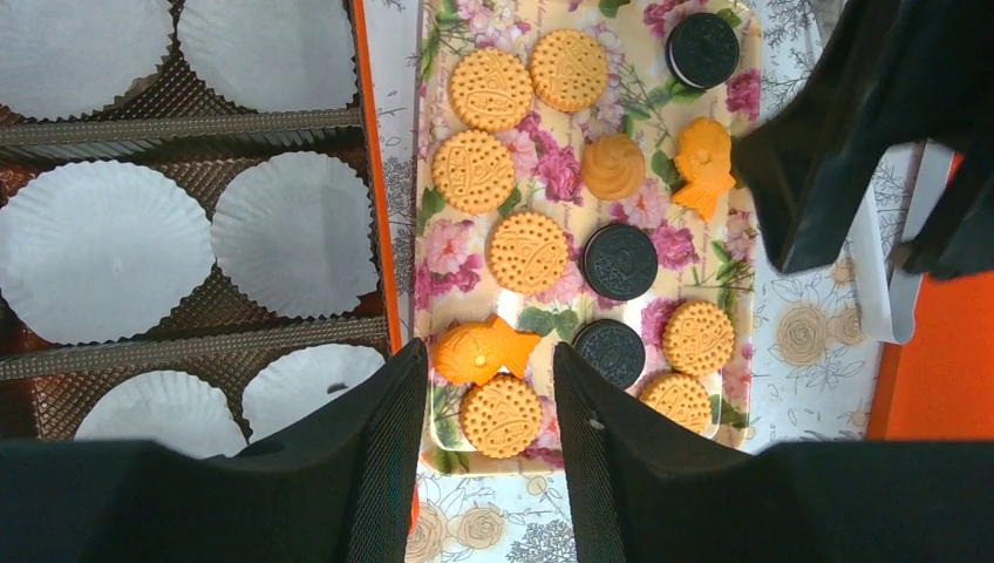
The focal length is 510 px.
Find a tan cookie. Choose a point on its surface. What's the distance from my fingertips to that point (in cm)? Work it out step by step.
Where the fingertips would meet: pixel (492, 350), depth ≈ 14.9 cm
Tan cookie: pixel (502, 415), depth ≈ 29.6 cm
Forward = object depth − fingertip depth = 29.6 − 14.9 = 14.7 cm
Right of the fingertips ≈ 0.4 cm
Down from the fingertips ≈ 5.7 cm
Total distance = √(forward² + right² + down²) = √(14.7² + 0.4² + 5.7²) = 15.8 cm
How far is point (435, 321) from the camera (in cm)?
29.8
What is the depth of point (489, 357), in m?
0.289
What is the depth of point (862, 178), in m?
0.152
